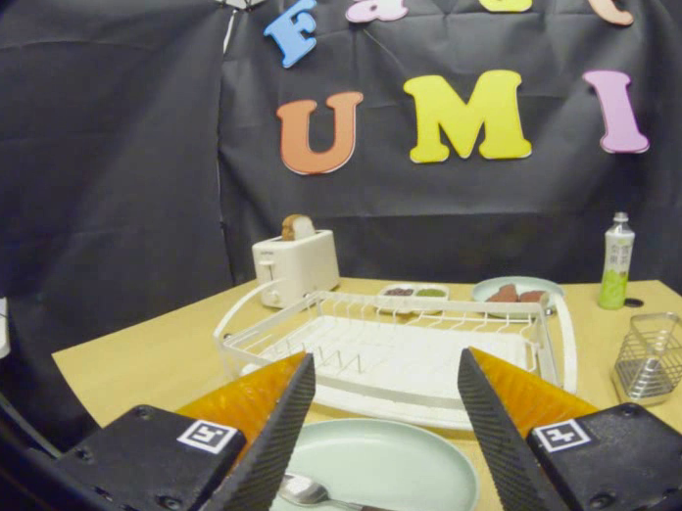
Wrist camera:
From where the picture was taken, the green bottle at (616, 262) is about 0.434 metres away.
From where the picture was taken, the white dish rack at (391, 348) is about 0.471 metres away.
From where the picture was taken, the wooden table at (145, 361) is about 0.417 metres away.
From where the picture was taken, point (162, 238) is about 0.905 metres away.
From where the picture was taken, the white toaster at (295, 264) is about 0.658 metres away.
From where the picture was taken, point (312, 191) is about 0.993 metres away.
